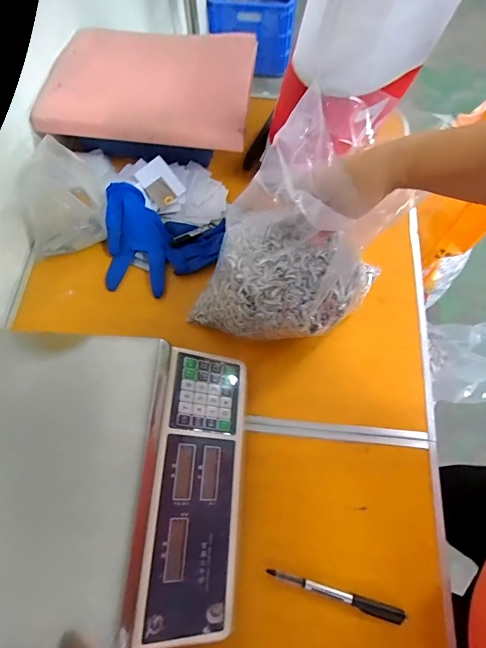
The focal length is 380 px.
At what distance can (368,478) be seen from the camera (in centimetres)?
46.6

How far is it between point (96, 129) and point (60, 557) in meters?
0.549

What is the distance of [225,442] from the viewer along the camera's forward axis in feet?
1.445

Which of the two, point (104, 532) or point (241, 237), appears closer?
point (104, 532)

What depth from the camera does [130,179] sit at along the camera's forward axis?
0.605 metres

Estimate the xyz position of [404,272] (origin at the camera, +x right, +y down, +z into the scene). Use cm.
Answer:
(24.7, -7.9, 57.5)

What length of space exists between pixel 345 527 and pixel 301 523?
2.04 inches

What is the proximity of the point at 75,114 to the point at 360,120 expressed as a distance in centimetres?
40.9

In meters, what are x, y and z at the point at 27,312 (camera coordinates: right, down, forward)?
(-0.311, -0.017, 0.542)

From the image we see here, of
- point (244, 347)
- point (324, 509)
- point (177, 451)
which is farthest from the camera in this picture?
point (244, 347)

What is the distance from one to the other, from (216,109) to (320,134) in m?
0.316

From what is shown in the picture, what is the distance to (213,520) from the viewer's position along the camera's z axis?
41.1 centimetres

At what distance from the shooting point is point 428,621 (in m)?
0.403

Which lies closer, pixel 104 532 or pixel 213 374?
pixel 104 532

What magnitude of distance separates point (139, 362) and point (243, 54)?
0.554 m

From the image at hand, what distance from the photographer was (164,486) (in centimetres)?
39.3

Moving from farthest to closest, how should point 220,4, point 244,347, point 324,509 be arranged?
point 220,4 > point 244,347 > point 324,509

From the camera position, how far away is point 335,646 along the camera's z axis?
1.334ft

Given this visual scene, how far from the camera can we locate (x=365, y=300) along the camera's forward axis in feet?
1.808

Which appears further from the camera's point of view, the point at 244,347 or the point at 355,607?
the point at 244,347

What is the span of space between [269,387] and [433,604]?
0.297m

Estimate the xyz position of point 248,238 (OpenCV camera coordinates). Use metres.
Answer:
(0.006, -0.104, 0.454)

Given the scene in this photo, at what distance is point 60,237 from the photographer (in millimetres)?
571
